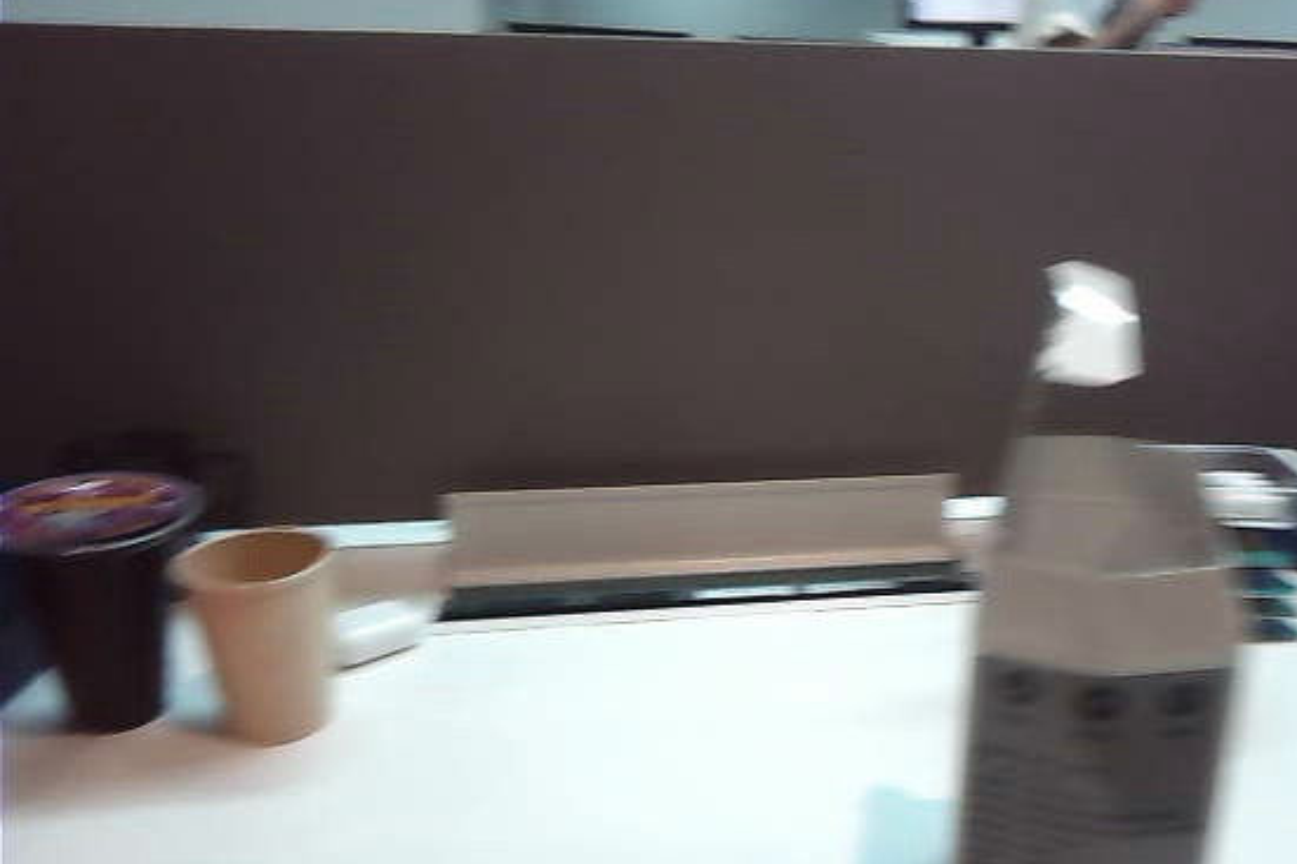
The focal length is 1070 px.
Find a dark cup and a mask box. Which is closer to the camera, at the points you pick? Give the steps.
Dark cup: at (95, 594), depth ≈ 51.4 cm
Mask box: at (1098, 763), depth ≈ 30.8 cm
Depths: 30.8 < 51.4
Closer: mask box
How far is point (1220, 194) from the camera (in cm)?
79.0
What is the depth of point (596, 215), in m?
0.724
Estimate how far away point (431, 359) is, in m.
0.745
